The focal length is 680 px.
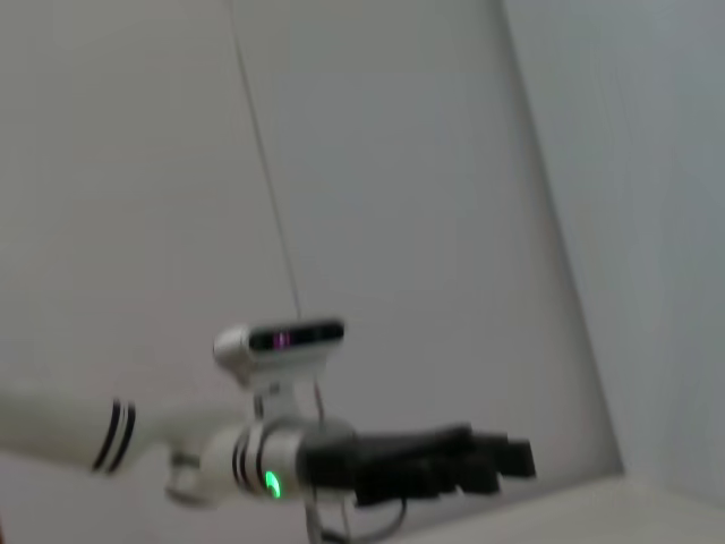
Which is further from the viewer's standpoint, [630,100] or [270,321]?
[270,321]

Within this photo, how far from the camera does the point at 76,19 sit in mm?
834

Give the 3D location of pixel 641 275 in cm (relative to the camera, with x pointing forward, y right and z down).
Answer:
(75.1, 29.5, 0.2)

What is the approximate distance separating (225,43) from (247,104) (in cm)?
8.1

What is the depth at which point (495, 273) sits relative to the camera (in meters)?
0.89

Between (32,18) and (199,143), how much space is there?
0.24 metres

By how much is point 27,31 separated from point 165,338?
0.40 meters

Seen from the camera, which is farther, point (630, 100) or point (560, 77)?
point (560, 77)

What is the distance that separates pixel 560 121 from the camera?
32.87 inches

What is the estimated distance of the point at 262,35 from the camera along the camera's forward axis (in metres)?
0.87

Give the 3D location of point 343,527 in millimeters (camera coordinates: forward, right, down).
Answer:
(838, -32, 308)

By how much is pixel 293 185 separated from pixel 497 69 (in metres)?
0.32

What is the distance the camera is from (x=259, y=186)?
0.85m

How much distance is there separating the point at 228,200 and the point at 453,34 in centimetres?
36.9

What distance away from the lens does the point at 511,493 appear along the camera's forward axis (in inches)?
34.29

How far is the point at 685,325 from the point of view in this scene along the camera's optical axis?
70.1cm

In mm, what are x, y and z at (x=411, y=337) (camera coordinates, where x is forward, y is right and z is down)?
(868, 53, 80)

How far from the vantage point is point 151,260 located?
82.2 centimetres

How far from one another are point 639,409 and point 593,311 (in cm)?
12.9

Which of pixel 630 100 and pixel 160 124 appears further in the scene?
pixel 160 124

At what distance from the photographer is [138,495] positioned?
79.7cm
